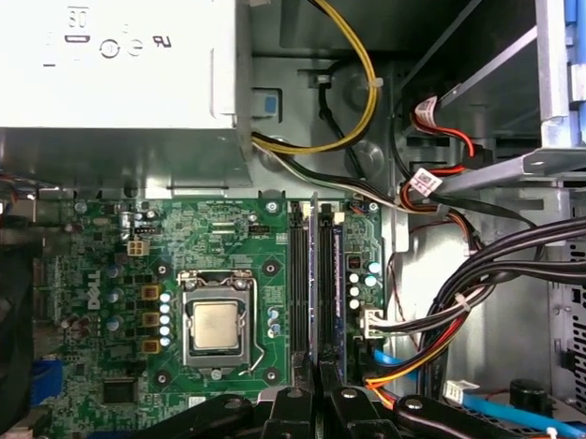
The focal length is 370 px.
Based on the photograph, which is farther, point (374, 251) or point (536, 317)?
point (536, 317)

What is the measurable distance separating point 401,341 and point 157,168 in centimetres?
20.8

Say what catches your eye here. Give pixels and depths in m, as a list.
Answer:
- CPU socket (216, 326): 0.253 m

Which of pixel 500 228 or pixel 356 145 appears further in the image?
pixel 356 145

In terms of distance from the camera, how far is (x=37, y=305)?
0.25 metres

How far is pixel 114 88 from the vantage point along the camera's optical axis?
12.1 centimetres

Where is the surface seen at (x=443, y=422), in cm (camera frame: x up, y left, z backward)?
(-5.0, -3.7, -8.9)

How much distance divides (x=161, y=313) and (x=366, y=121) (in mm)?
184

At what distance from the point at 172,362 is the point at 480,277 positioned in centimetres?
20.8

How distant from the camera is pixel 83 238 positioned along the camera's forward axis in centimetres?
25.6

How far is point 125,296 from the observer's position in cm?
25.5

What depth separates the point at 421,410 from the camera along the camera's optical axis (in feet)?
0.31

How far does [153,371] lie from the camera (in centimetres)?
25.4

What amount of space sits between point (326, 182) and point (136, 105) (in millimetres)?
163

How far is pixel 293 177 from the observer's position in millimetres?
277

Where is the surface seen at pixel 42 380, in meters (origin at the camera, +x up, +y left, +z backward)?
(-0.102, 0.158, -0.230)

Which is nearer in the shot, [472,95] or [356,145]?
[472,95]

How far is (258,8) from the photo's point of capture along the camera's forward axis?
220 mm
